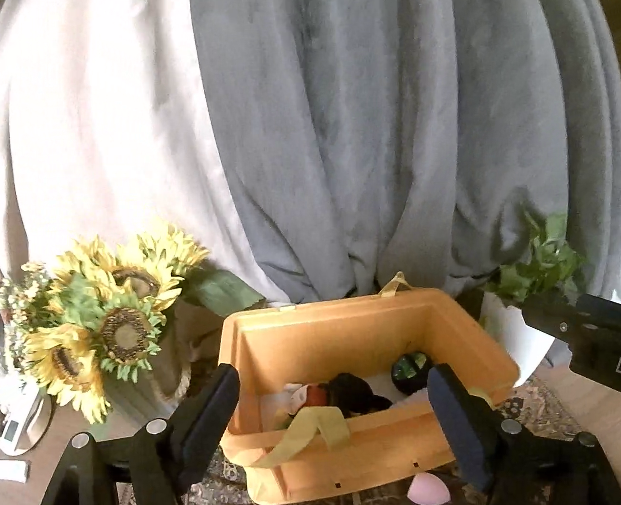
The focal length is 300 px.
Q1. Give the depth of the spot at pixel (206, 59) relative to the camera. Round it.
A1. Approximately 34 centimeters

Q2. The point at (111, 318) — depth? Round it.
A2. Approximately 20 centimeters

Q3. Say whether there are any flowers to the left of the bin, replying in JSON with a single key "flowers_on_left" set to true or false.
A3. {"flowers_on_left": true}

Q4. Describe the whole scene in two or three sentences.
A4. An open orange bin holding a few small items sits on a patterned rug in front of white and grey curtains. Yellow sunflowers stand to its left and a leafy green plant in a white pot stands to its right. Black gripper parts reach in from the bottom and right edges of the photo.

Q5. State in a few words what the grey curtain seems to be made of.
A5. Soft, velvety fabric

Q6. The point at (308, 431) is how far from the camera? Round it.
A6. Approximately 19 centimeters

